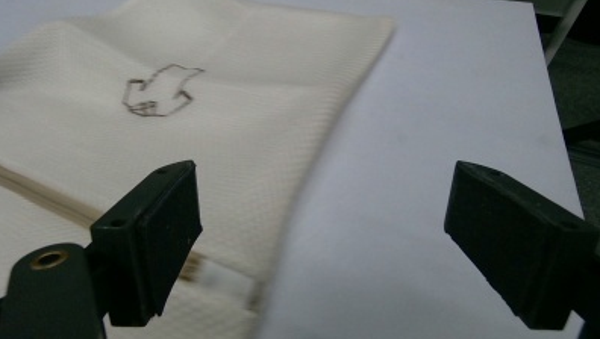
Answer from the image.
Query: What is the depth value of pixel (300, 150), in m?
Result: 0.222 m or so.
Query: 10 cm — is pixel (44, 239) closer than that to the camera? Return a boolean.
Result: False
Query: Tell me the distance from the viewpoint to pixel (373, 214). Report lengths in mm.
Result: I'd estimate 189 mm.
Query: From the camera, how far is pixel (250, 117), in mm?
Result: 247 mm from the camera.
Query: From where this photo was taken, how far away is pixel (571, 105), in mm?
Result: 1161 mm, roughly.
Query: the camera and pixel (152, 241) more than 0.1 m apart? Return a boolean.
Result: False
